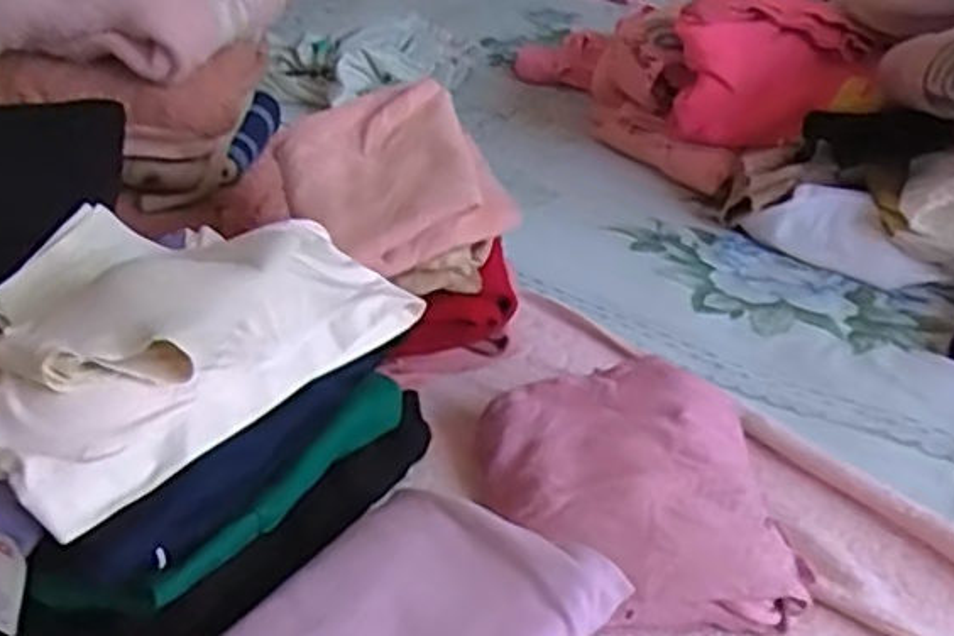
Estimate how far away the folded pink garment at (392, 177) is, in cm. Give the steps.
Edges: (290, 215), (475, 143)
Real span ≈ 16.2 cm
Span in pixels = √((475 - 290)² + (215 - 143)²) = 199 px
Focal length ≈ 960 px
Distance from the camera = focal length × real span / span in pixels = 960 × 16.2 / 199 = 78.2 cm
